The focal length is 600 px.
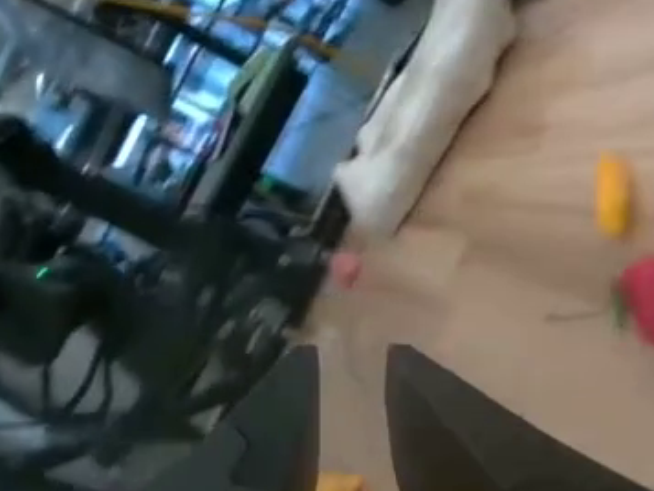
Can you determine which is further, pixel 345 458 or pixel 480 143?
pixel 480 143

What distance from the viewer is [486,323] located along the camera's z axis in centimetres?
38.7

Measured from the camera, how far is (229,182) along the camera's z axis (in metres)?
1.048

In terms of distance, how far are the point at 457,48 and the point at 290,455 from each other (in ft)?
1.682

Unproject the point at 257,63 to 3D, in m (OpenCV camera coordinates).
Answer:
(-0.129, -0.333, 1.093)

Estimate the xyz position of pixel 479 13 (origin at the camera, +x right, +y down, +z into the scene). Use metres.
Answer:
(0.129, -0.197, 0.515)

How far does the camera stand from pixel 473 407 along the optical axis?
79mm

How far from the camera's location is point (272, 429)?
71 millimetres

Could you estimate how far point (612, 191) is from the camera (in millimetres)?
323

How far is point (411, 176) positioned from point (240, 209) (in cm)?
56.4

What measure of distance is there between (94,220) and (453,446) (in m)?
0.673

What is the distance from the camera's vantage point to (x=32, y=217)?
45.0 cm

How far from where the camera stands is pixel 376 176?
0.602 m

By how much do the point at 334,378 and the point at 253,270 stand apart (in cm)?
22.4

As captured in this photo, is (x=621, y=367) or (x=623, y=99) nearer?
(x=621, y=367)

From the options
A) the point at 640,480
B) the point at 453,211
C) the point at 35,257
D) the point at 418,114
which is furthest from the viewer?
the point at 418,114

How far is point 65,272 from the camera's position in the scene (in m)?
0.429

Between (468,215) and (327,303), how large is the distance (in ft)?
0.828

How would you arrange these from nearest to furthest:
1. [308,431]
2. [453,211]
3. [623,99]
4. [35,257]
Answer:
1. [308,431]
2. [623,99]
3. [35,257]
4. [453,211]

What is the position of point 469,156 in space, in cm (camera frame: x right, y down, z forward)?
(12.5, -7.8, 52.8)

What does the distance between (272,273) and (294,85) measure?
1.427ft

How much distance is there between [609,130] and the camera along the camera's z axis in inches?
14.50

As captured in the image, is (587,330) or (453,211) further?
(453,211)
